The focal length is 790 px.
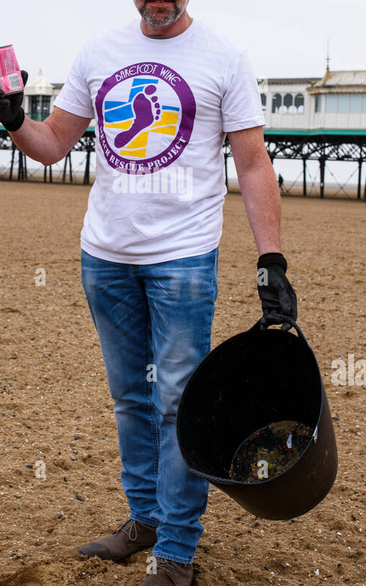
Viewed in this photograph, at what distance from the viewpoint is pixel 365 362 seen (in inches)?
292

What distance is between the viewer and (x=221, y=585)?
3.64 meters

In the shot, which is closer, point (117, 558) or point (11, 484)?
point (117, 558)

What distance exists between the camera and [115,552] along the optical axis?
3810 millimetres

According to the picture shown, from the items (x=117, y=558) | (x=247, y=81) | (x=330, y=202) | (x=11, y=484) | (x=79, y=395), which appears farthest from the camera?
(x=330, y=202)

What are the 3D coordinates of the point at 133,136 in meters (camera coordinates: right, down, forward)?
(-0.20, -0.65, 3.23)

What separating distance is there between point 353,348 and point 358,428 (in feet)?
6.81

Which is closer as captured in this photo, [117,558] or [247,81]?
[247,81]

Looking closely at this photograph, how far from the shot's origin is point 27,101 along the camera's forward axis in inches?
2259

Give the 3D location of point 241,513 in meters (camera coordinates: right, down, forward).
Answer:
(0.32, 1.21, 4.52)

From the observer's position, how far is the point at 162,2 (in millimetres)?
3121

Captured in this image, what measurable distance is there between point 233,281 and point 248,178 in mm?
7838

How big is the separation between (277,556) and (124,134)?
2.17m

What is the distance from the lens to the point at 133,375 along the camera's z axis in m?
3.61

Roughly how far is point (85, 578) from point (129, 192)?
1736 millimetres

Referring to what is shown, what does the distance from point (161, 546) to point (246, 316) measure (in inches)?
224

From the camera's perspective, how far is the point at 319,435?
306cm

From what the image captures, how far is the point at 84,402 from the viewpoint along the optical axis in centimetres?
615

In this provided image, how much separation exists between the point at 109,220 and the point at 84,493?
1.92 metres

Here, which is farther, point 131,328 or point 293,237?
point 293,237

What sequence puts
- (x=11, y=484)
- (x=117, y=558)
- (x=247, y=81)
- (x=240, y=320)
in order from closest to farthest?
(x=247, y=81) → (x=117, y=558) → (x=11, y=484) → (x=240, y=320)

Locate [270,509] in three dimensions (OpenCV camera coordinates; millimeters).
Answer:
(337, 832, 3165)

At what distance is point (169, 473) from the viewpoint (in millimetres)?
3473
